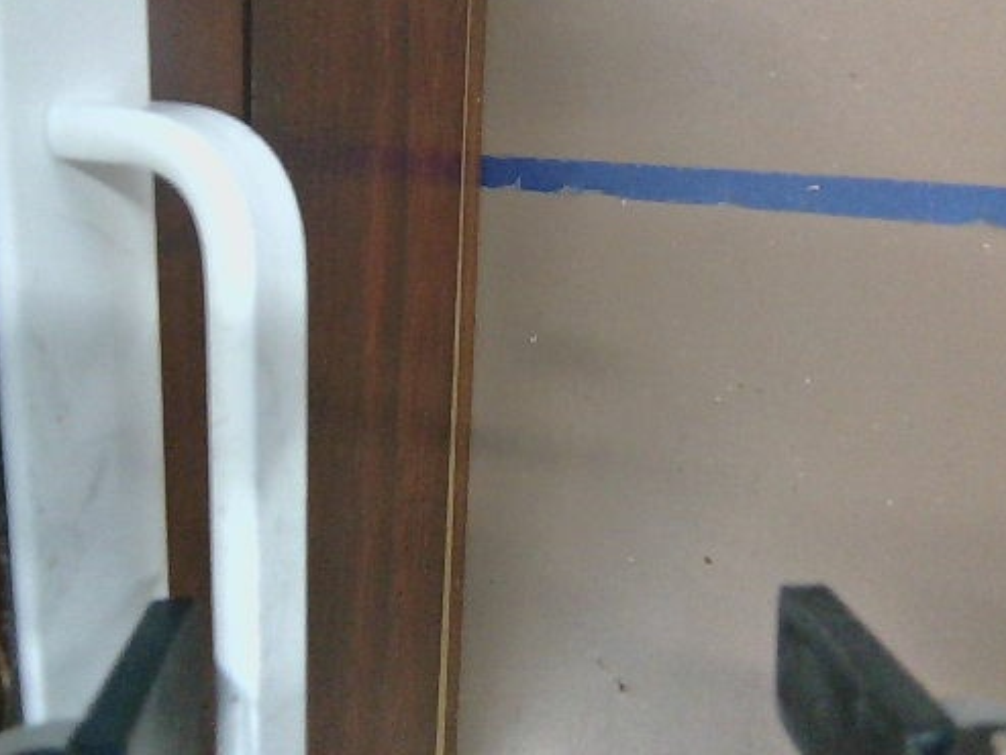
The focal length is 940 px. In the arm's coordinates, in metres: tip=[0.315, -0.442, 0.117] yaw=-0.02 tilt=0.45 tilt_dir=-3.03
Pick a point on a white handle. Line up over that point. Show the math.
White handle: at (254, 386)
Going straight down, the gripper lands at: (639, 416)
Offset right in the image ≈ -0.012 m
Offset up in the image ≈ 0.050 m
Image right, in the arm's axes = (cos(yaw), sin(yaw)) = (cos(-0.02), sin(-0.02)) = (1.000, -0.020)
Image up, in the arm's axes = (-sin(yaw), cos(yaw)) = (0.020, 1.000)
Move = offset right · image right + offset up · image up = -0.012 · (1.000, -0.020) + 0.050 · (0.020, 1.000) = (-0.011, 0.050) m
New position = tip + move = (0.315, -0.442) + (-0.011, 0.050) = (0.304, -0.392) m
Distance to move = √((-0.011)² + 0.050²) = 0.051 m
Lined up before the move (within 0.02 m)? 0.051 ≥ 0.02, so no
